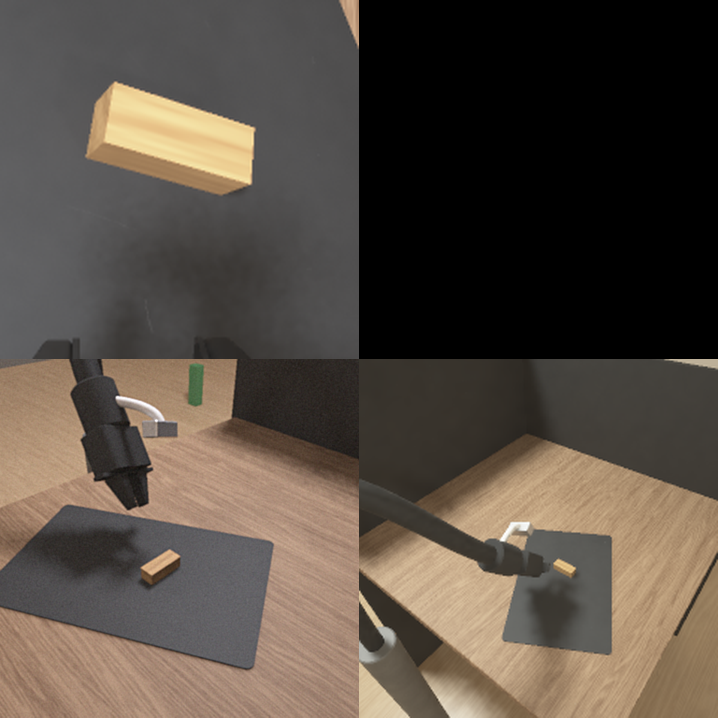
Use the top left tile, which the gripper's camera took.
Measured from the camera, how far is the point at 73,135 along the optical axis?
17.4 centimetres

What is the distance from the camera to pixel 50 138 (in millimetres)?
170

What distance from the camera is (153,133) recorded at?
0.554 feet

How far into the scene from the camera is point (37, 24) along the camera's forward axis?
178 mm

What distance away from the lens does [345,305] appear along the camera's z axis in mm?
217

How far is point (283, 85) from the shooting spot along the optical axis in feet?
0.760
